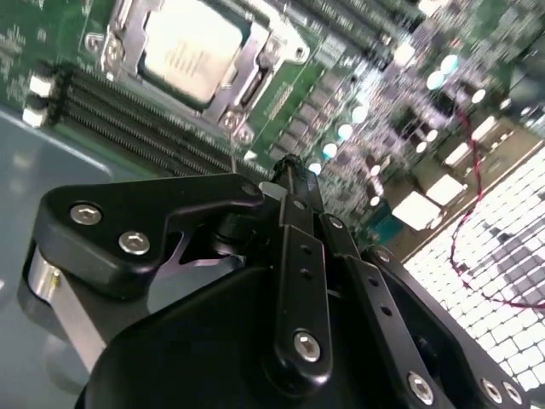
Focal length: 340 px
i need the depth for the spot at pixel (519,169)
(Unit: centimetres) Round it.
Answer: 17
Depth-wise, the spot at pixel (166,225) or the spot at pixel (466,140): which comes first?
Answer: spot at pixel (166,225)
Out of the spot at pixel (292,13) and the spot at pixel (104,130), which is closer in?
Answer: spot at pixel (292,13)
what is distance between the spot at pixel (104,130) and the spot at pixel (328,52)
(Unit: centimetres) Round it.
Answer: 14
what is distance of the spot at pixel (390,122) to the camera
(Unit: centimetres) Round it.
Answer: 20
Could you estimate how far the spot at pixel (328,52) is from the camera, in centimetres? Round it.
Answer: 18
